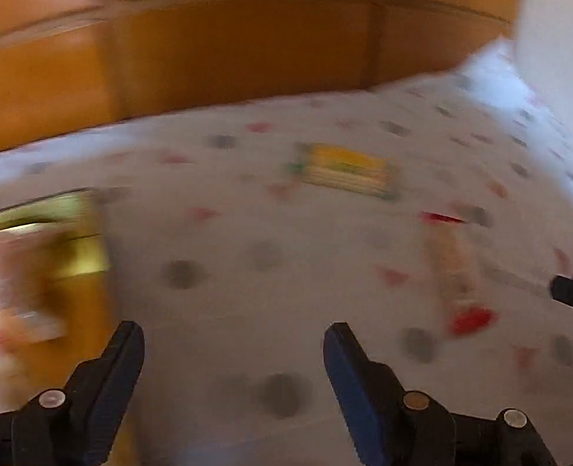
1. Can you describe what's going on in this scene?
A robot's dark gripper fingers are in front of a surface covered with a pale patterned cloth. Two small items lie on the cloth, one mostly yellow and one pale with red ends, and an open yellow box holding some things stands on the left. Brown, wood-like panels run along the back.
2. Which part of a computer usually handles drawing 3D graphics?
The graphics processor (GPU)
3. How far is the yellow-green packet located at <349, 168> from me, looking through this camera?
35.5 cm
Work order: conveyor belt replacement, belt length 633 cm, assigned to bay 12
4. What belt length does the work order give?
The work order gives a belt length of 633 cm.
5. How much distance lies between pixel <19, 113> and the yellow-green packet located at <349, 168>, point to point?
43.8 cm
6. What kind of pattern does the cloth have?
Scattered grey dots and reddish heart-like shapes
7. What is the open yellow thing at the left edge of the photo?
A box or bin
